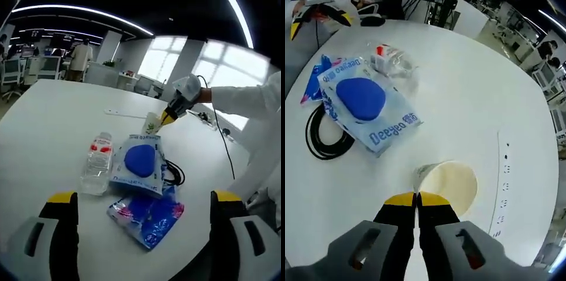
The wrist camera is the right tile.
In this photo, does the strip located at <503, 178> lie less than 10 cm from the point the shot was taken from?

No

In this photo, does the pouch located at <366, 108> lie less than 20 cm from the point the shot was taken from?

Yes

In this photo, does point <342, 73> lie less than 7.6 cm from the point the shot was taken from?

No

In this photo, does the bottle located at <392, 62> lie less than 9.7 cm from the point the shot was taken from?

No

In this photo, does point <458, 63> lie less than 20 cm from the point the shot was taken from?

No

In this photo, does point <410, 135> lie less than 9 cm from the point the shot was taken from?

No

